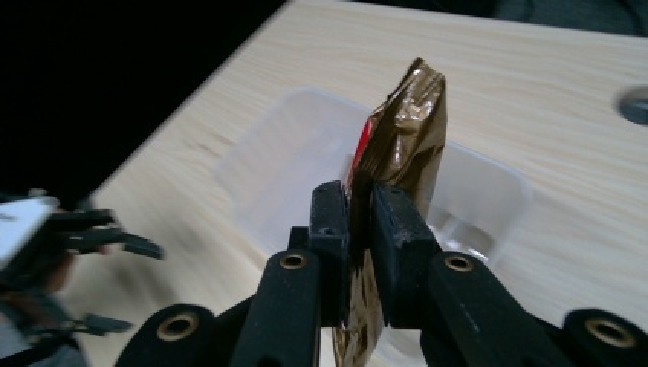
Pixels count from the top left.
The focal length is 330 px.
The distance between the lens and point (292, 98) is 32.4 centimetres.
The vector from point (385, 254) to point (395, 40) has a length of 43.6 centimetres.
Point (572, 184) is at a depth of 28.2 centimetres.
